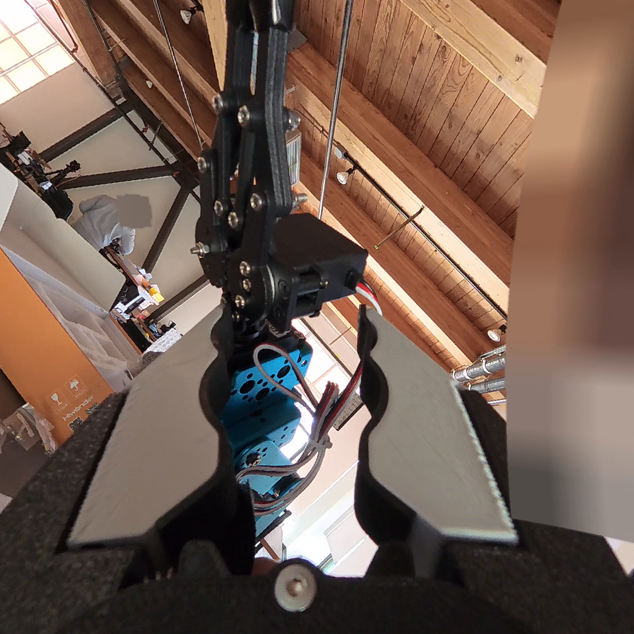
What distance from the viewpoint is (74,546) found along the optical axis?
2.21 inches

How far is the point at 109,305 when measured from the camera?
0.79 meters

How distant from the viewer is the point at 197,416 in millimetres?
82

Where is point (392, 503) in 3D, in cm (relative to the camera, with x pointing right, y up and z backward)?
(1.4, -3.4, -6.6)

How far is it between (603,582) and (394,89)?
3.37 m

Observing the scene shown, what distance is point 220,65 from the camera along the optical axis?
3277mm

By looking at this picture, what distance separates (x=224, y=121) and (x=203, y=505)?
101 mm

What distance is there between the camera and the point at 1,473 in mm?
319

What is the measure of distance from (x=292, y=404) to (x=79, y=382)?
0.40 meters

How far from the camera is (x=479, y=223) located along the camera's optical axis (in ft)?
9.68

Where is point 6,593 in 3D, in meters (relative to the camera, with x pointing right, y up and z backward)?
(-0.045, -0.040, -0.050)

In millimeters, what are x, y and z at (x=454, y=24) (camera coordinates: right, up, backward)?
(661, 1408, -1975)

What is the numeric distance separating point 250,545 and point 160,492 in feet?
0.29

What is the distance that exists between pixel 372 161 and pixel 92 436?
335.7cm

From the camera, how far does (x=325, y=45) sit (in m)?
3.19

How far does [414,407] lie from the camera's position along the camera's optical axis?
0.09 metres

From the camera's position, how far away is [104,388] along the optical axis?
1.447ft
